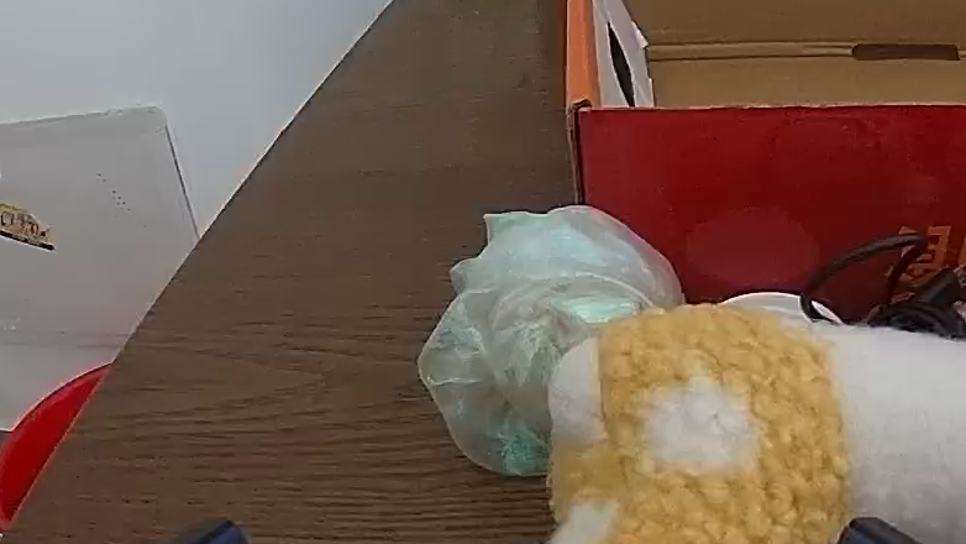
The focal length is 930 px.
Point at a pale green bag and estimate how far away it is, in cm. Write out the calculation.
Position in the image: (539, 325)
Edge pixels: (447, 431), (613, 220)
Apparent size = sqrt((613 - 447)**2 + (431 - 220)**2) = 268 px
Real size ~ 6.7 cm
Depth = focal length * real size / apparent size = 930 * 6.7 / 268 = 23.2 cm
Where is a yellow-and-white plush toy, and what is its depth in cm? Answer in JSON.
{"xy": [699, 537], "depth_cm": 14.9}
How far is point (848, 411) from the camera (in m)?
0.171
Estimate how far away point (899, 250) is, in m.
0.252
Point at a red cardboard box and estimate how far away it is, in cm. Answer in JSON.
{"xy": [922, 202], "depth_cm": 24.4}
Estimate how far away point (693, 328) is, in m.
0.183
